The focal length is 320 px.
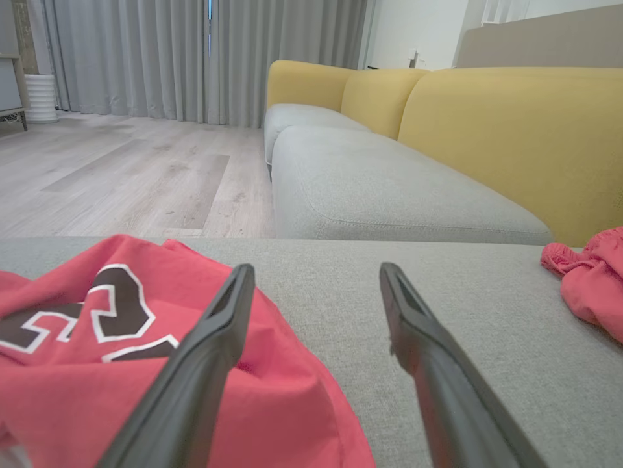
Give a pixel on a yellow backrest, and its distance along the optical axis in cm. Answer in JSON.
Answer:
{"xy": [548, 130], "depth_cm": 75.4}

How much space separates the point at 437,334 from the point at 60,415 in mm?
117

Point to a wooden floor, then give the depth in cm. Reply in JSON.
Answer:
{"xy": [61, 175], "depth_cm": 152.5}

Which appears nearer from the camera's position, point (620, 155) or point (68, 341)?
point (68, 341)

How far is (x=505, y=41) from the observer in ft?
4.380

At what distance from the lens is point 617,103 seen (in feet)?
2.014

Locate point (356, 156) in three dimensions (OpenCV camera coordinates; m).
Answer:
(0.126, -0.214, 0.891)

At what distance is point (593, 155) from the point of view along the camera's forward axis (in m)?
0.642

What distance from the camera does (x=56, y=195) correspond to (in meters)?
1.301

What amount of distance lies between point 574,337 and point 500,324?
0.203ft

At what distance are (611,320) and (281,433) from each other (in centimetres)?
27.9

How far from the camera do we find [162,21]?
2.939 metres

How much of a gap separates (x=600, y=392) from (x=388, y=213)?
0.424 metres

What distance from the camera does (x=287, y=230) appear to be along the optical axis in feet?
2.260

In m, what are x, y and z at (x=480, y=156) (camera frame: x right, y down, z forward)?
(0.521, -0.237, 0.977)

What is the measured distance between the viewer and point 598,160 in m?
0.632

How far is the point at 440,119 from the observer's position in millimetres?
1227

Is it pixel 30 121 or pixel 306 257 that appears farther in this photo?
pixel 30 121

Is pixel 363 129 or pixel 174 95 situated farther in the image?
pixel 174 95
